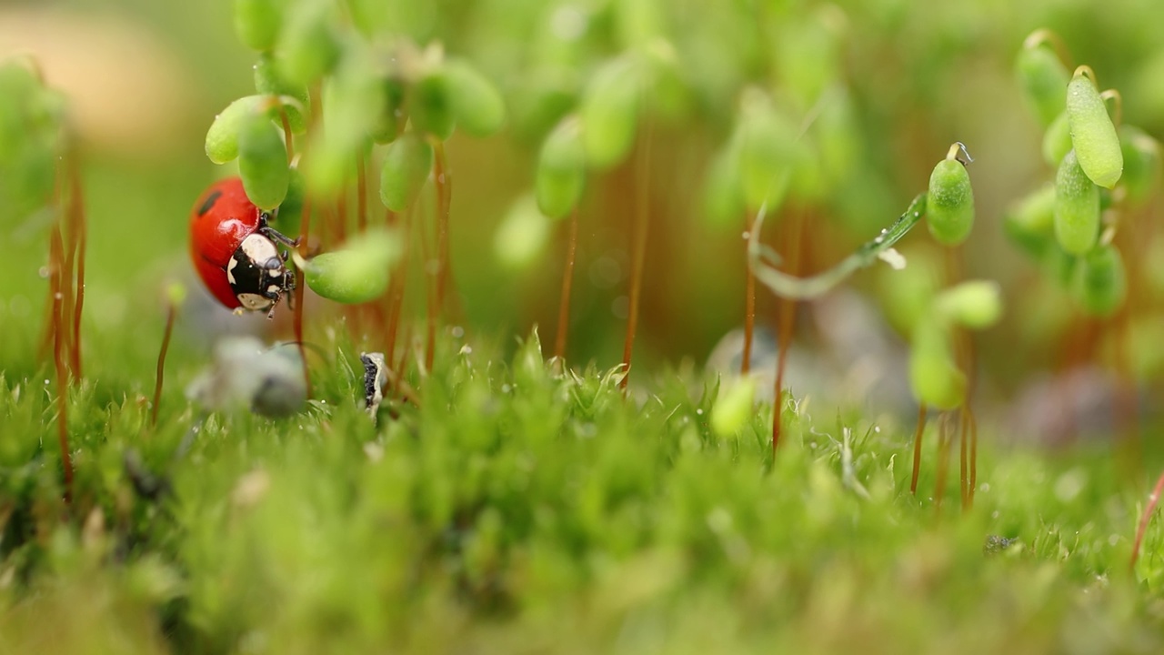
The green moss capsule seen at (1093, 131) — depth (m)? 0.05 m
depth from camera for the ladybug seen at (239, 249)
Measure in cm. 6 cm
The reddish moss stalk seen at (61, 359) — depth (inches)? 2 in
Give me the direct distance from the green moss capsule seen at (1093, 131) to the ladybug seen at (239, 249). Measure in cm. 3 cm
